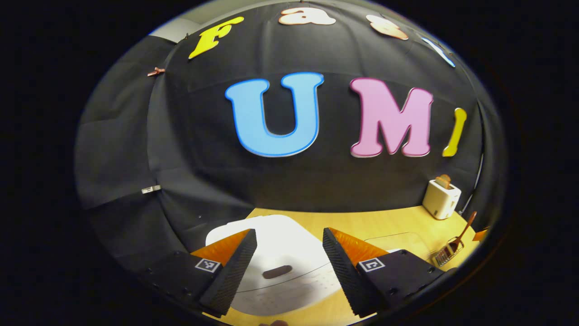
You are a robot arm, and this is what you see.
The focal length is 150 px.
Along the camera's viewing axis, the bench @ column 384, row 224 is 48.3 centimeters out.
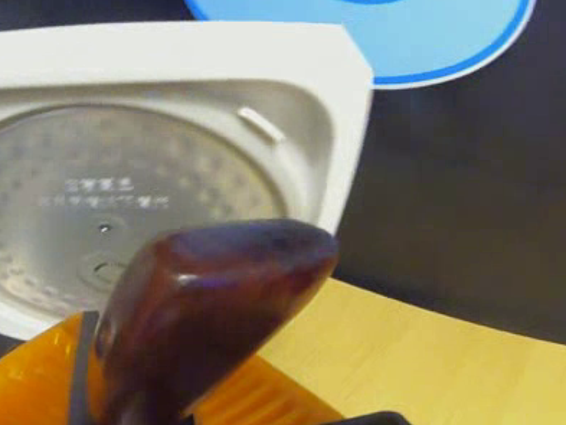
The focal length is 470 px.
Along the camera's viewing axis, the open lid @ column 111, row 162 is 17.0 centimeters out.
